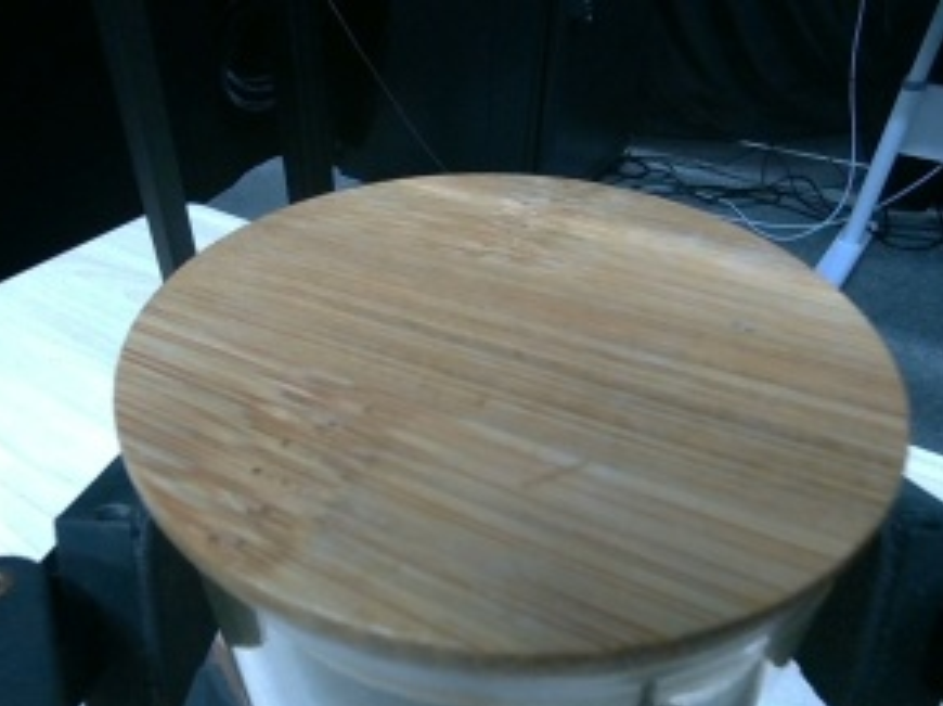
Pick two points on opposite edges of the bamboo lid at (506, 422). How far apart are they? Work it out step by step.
Real size ~ 7.3 cm
Opposite edges: (118, 422), (905, 422)
Size in pixels = 905 - 118 = 787 px
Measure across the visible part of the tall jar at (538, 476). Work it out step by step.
Real size ~ 6.6 cm
Opposite edges: (131, 476), (899, 476)
Size in pixels = 899 - 131 = 768 px
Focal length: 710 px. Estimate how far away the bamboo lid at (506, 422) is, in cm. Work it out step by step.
Distance = focal length * real size / size in pixels = 710 * 7.3 / 787 = 6.6 cm
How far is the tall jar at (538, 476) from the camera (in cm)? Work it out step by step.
Distance = focal length * real size / size in pixels = 710 * 6.6 / 768 = 6.1 cm
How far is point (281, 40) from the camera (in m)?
1.39
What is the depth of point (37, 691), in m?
0.05
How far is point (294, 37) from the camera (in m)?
1.38
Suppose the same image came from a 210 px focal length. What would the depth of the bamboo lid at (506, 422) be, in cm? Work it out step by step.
Distance = focal length * real size / size in pixels = 210 * 7.3 / 787 = 1.9 cm
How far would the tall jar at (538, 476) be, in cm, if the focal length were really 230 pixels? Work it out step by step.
Distance = focal length * real size / size in pixels = 230 * 6.6 / 768 = 2.0 cm
